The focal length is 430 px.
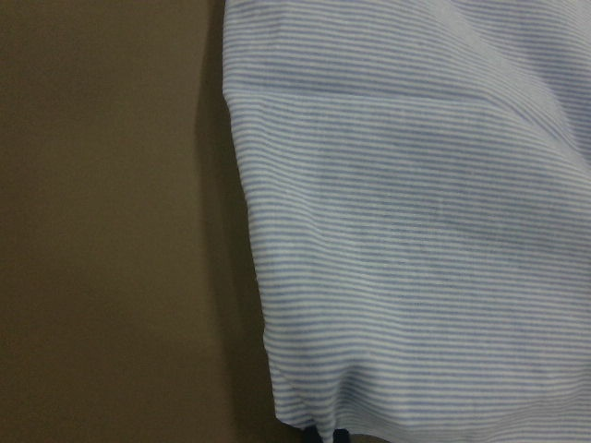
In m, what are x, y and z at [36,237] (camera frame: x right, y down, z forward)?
(-0.092, 0.005, 0.152)

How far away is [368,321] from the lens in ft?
0.503

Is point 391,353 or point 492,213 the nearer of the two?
point 391,353

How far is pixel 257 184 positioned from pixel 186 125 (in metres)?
0.041

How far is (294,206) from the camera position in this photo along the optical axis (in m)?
0.159

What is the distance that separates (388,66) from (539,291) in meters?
0.111

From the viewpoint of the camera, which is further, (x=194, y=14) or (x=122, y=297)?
(x=194, y=14)

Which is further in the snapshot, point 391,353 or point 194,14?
point 194,14

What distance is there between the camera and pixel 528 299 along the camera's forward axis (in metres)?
0.176

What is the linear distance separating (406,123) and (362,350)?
0.290 feet

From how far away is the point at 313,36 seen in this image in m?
0.168

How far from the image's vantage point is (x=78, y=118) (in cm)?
16.2

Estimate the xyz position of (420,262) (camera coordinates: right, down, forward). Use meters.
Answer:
(0.049, 0.015, 0.169)

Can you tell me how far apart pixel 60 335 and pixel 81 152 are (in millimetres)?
66

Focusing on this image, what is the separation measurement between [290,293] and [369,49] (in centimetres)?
10.1

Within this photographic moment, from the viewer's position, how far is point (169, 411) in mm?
153

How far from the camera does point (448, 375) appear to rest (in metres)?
0.157

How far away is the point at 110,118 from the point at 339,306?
0.368 ft

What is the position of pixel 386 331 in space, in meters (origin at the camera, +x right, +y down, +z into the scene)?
(0.033, 0.039, 0.155)

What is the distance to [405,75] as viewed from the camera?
0.171m

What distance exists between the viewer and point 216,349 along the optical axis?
6.31 inches
